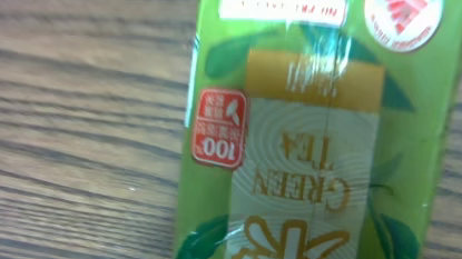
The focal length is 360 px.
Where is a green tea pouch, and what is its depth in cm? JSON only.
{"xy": [332, 40], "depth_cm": 6.7}
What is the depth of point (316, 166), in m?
0.068
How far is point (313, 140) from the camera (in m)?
0.068
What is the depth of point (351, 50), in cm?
6.6
